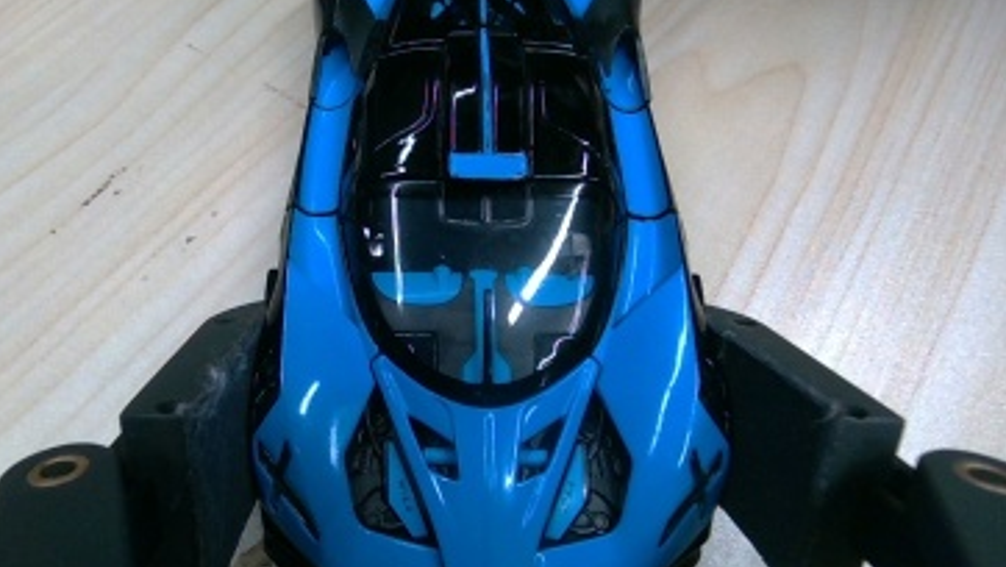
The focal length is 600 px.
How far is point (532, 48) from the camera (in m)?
0.086
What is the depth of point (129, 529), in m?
0.053
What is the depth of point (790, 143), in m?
0.130
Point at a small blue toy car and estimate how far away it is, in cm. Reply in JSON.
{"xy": [490, 448], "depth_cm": 6.9}
